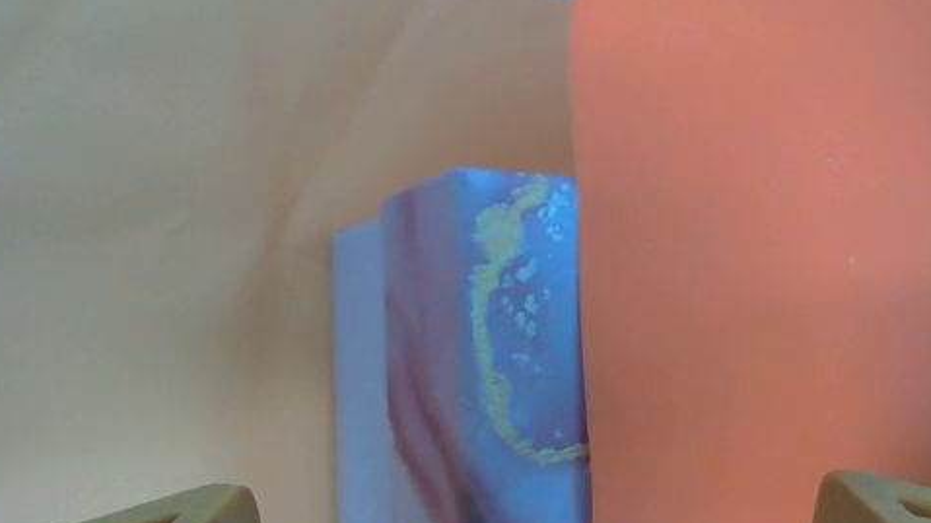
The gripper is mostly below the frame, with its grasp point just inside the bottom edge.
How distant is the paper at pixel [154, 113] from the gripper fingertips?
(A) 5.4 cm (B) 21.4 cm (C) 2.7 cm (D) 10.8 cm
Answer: D
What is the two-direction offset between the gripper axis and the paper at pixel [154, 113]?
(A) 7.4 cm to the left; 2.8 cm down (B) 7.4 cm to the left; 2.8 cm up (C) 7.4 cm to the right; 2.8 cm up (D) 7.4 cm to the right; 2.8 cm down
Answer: B
